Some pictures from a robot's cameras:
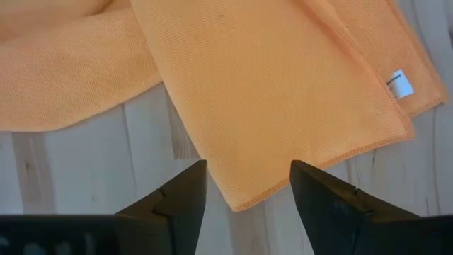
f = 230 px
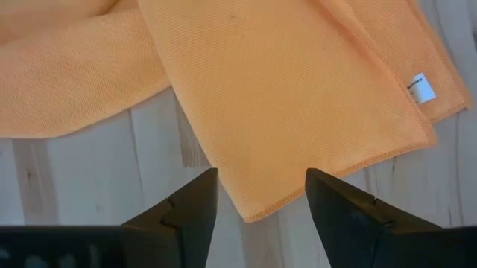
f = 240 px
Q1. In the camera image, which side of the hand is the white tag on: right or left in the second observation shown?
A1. Right

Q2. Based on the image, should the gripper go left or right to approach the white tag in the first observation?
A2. Right

